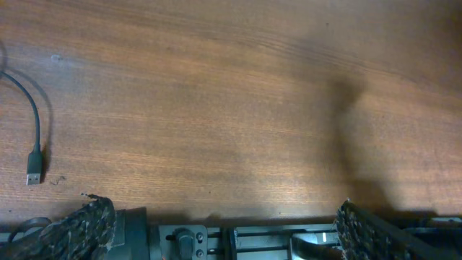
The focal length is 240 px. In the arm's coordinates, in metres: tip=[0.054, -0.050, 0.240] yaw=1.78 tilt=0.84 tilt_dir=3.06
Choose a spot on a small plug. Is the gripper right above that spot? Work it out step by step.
Small plug: at (34, 161)
Where the gripper would land: (174, 212)
Offset right in the image ~ -0.176 m
Offset up in the image ~ 0.058 m
Image right, in the arm's axes = (cos(yaw), sin(yaw)) = (cos(1.78), sin(1.78)) = (-0.208, 0.978)
Image up, in the arm's axes = (-sin(yaw), cos(yaw)) = (-0.978, -0.208)
Move = offset right * image right + offset up * image up = -0.176 * (-0.208, 0.978) + 0.058 * (-0.978, -0.208) = (-0.020, -0.184) m
Goal = tip + move = (0.054, -0.050) + (-0.020, -0.184) = (0.034, -0.234) m
Distance to move = sqrt((-0.020)**2 + (-0.184)**2) = 0.185 m
Lined up (within 0.02 m)? 0.185 >= 0.02, so no
